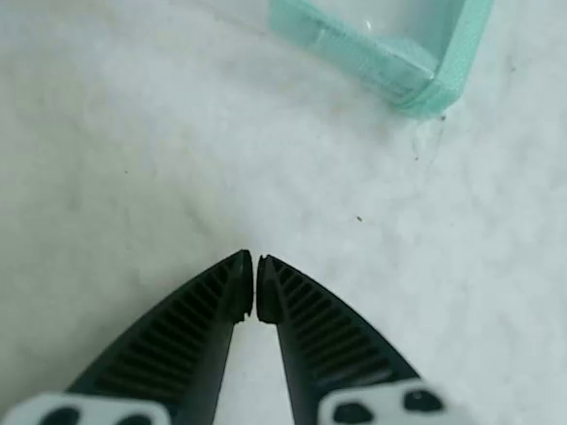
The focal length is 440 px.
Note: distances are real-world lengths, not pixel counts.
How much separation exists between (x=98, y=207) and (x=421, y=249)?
0.128 m

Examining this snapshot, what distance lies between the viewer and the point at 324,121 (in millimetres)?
179

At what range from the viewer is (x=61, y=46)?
0.162 meters

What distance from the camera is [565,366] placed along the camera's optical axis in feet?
0.624

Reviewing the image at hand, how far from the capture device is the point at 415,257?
182 mm

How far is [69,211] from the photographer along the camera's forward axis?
0.517 ft

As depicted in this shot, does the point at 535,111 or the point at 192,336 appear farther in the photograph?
the point at 535,111

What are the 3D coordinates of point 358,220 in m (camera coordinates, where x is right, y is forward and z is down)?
(0.031, 0.179, 0.003)

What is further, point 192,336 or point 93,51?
point 93,51

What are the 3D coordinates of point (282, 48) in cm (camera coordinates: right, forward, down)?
(-0.1, 17.7, -6.6)

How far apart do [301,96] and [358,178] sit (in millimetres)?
41

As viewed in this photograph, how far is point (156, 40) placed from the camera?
168 millimetres

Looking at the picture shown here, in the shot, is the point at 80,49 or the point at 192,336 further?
the point at 80,49

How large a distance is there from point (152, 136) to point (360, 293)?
101 mm

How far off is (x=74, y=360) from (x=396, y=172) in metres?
0.141

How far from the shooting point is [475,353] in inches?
7.23

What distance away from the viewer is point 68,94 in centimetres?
16.1

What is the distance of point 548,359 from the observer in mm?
189

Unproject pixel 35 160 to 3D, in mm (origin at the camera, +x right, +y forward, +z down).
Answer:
(-88, 157, -18)

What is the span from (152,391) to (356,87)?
0.141 m

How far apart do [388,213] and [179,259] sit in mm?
86
